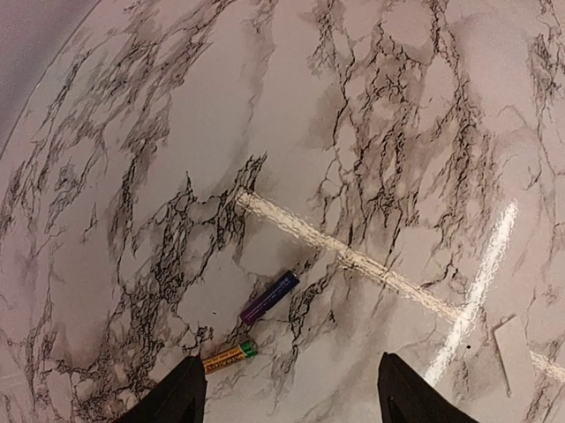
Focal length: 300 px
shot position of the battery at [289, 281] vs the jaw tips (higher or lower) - higher
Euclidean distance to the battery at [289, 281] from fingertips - 84 mm
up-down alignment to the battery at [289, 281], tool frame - down by 20 mm
